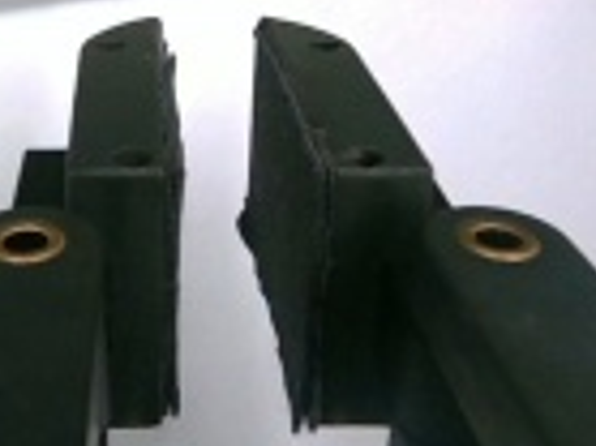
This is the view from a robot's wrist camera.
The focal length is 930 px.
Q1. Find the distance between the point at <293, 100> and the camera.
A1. 0.092 m.

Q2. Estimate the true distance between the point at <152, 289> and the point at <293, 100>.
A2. 0.024 m.

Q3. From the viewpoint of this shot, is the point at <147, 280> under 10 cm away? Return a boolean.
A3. True

